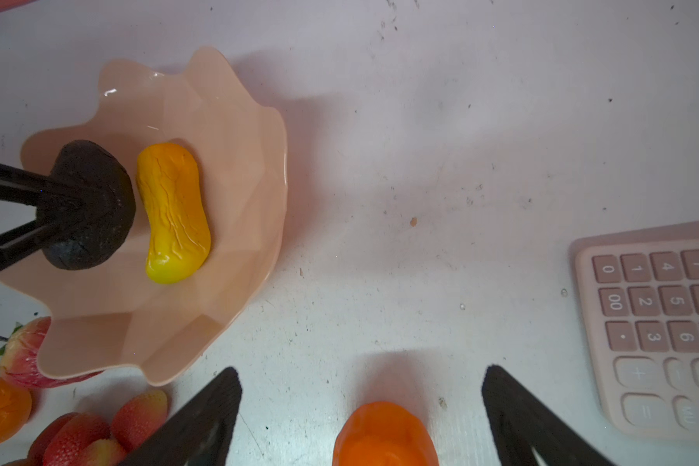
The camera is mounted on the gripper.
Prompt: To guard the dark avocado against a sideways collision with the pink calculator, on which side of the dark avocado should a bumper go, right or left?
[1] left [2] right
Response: 2

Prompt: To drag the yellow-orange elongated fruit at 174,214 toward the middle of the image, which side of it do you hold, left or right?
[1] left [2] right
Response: 2

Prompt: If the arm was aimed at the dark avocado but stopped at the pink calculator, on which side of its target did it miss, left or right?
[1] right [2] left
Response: 1

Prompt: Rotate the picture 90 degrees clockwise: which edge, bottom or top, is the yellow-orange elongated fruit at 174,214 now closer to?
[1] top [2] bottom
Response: 1

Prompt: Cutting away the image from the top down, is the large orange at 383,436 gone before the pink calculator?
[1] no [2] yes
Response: 1

